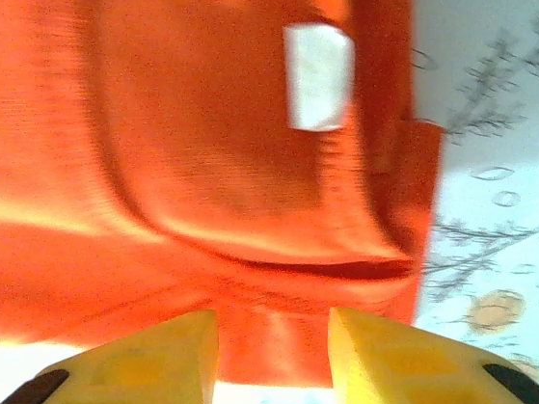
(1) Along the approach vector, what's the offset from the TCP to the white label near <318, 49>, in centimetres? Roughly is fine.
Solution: 3
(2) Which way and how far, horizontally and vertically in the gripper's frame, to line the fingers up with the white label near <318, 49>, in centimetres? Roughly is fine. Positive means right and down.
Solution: 1, -6
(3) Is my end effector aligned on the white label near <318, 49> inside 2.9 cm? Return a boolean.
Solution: False
